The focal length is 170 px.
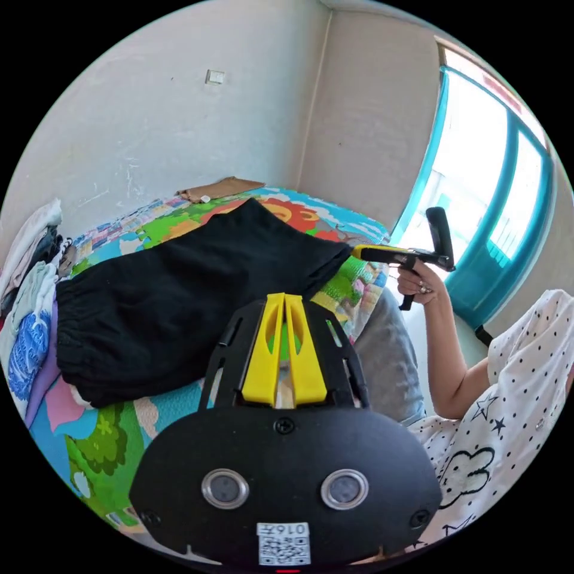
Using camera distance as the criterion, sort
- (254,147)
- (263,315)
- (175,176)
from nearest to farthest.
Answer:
1. (263,315)
2. (175,176)
3. (254,147)

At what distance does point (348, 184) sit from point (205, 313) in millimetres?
2018

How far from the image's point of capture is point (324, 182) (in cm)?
174.7

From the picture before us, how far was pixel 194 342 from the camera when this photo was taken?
212 mm

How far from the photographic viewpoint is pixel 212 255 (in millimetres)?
352

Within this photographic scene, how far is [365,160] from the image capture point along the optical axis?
52.66 inches

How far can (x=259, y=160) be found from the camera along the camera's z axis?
1271mm

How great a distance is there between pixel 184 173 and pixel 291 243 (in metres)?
1.062

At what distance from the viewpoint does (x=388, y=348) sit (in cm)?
39.6

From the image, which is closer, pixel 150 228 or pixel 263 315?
pixel 263 315

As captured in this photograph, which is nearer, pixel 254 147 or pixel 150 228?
pixel 150 228

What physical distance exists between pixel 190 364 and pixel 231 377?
0.182 m

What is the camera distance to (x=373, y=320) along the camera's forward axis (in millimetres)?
433

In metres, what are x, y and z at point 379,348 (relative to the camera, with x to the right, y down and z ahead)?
(0.252, 0.156, 0.406)

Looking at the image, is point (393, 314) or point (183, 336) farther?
point (393, 314)

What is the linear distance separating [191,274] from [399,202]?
6.497 feet

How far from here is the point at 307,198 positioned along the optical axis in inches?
34.69

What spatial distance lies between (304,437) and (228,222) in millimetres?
523

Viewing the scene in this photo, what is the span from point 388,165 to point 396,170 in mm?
101

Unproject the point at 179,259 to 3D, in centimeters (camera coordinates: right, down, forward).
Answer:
(-24.1, -7.1, 32.6)

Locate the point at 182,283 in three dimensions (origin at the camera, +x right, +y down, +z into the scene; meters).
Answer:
(-0.203, -0.015, 0.286)

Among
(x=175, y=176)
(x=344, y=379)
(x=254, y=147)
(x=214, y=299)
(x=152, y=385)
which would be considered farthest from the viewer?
(x=254, y=147)

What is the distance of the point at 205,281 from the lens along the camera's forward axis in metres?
0.295
